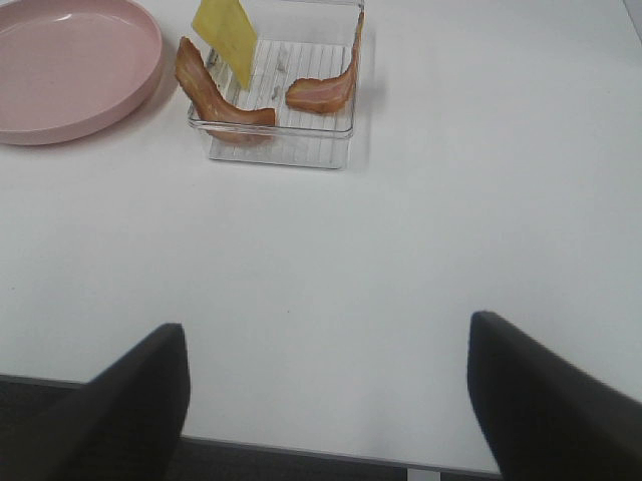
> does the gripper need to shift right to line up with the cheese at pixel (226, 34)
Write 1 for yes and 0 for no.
0
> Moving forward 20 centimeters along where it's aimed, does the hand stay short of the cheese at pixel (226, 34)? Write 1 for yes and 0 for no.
1
